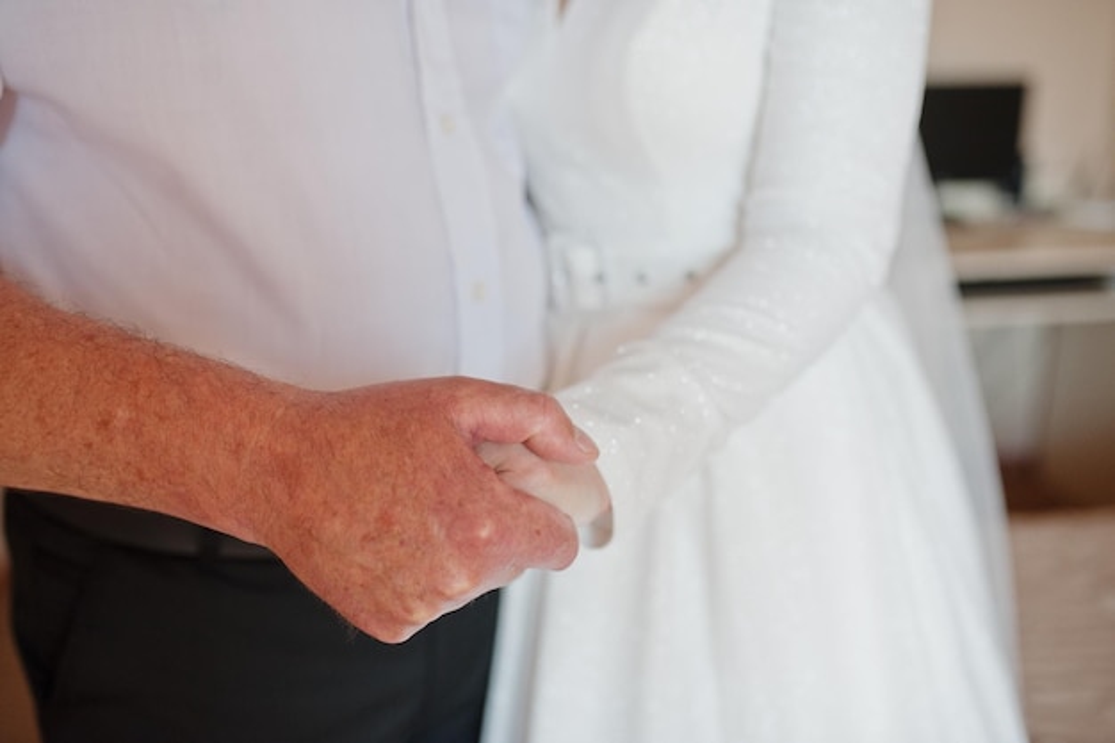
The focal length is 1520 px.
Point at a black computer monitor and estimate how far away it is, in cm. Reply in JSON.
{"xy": [975, 132], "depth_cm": 464.5}
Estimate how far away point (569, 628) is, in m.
1.986
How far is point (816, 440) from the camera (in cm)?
202.3
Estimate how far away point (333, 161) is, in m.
1.872
